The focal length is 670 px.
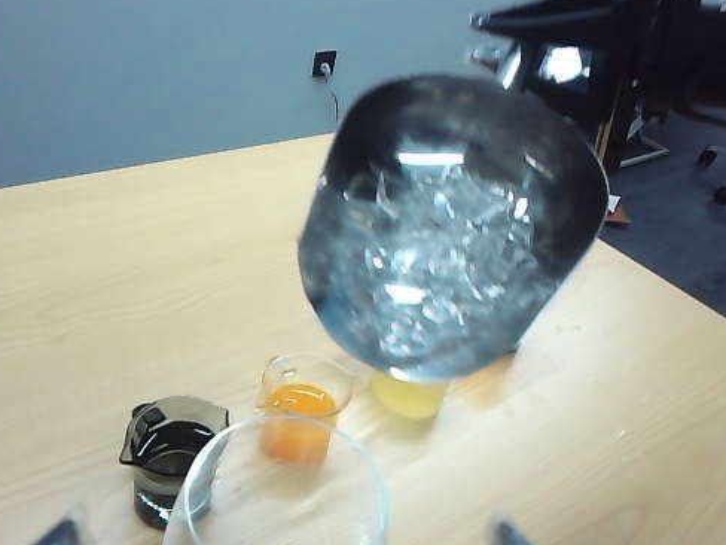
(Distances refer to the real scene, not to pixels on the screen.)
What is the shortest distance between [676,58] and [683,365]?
1.284ft

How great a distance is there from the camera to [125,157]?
2.04 metres

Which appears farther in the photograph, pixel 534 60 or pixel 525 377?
pixel 525 377

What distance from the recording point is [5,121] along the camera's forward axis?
1.74m

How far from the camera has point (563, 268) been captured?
27.6 cm

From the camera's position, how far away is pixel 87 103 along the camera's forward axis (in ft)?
6.12

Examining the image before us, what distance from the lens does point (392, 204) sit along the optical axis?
29.0cm

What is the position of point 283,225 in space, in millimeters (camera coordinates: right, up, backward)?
(-84, 50, -711)

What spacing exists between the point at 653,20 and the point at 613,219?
2386mm

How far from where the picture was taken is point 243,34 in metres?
2.08

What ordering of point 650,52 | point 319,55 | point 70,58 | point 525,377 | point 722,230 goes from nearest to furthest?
point 650,52
point 525,377
point 70,58
point 319,55
point 722,230

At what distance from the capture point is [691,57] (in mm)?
346

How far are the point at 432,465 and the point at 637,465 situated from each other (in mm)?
170

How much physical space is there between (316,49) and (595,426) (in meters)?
1.99

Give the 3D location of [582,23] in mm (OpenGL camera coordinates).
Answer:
(112, 128, -351)

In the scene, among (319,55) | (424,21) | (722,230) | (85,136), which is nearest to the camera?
(85,136)

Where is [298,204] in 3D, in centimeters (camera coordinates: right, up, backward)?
(-7.2, 7.6, -75.2)

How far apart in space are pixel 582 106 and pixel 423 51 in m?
2.40

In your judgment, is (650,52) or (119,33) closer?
(650,52)

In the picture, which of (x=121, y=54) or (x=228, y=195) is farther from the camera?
(x=121, y=54)

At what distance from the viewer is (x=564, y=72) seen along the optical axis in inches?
15.14

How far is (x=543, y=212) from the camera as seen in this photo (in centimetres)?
29.9

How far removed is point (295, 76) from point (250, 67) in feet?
0.64
